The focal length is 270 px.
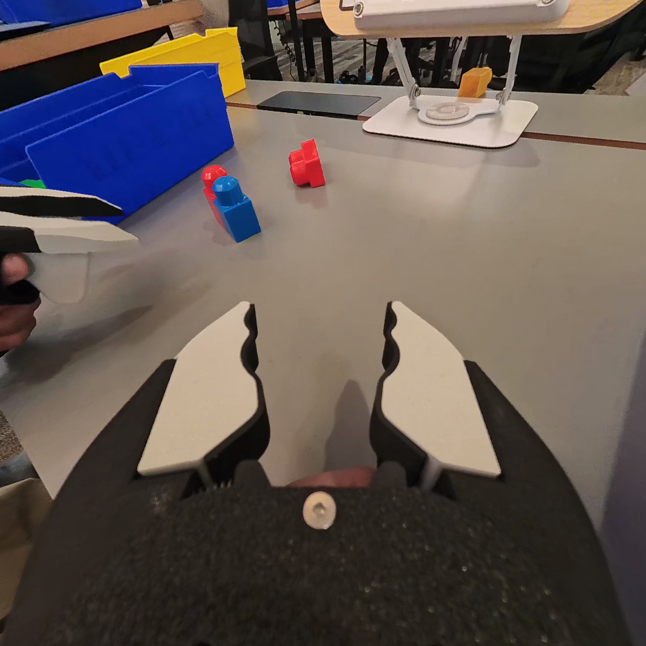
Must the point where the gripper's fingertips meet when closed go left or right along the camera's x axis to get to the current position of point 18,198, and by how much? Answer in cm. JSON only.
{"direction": "left", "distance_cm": 22.6}

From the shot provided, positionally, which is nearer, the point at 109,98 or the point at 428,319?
the point at 428,319

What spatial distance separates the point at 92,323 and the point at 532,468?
0.33 m

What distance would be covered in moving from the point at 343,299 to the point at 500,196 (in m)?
0.22

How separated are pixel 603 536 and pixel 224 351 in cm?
19.1

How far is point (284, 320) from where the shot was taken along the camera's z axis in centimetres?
22.7

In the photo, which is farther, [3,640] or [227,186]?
[227,186]

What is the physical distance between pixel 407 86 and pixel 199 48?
17.78 inches

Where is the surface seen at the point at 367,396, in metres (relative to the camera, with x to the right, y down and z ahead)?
(0.030, 0.049, 0.181)

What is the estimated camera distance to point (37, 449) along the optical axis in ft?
0.61

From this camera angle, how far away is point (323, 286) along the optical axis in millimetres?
246

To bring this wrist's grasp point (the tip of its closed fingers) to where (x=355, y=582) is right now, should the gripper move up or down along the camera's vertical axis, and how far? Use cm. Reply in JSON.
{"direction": "down", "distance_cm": 4.9}

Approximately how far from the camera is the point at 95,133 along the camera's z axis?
0.30m

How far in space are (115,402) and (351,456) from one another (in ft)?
0.58

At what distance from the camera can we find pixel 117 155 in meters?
0.33

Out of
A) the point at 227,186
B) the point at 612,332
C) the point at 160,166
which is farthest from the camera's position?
the point at 160,166

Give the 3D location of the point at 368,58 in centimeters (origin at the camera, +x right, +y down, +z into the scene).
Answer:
(56.4, -327.7, 335.2)

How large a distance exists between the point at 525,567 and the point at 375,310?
18.6 centimetres

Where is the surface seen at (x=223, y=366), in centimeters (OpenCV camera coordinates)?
(-3.2, 1.4, 8.7)

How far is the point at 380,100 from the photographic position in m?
0.52

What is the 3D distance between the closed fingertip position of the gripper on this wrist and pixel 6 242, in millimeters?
191

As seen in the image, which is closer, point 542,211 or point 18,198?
point 18,198

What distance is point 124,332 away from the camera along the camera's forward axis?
24.1cm

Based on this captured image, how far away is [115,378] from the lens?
21.4 cm

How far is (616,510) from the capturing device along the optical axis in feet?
0.43

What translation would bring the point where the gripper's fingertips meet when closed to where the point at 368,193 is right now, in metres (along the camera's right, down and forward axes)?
(0.056, -0.147, 0.184)

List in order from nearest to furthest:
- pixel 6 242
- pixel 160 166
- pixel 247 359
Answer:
pixel 247 359 → pixel 6 242 → pixel 160 166
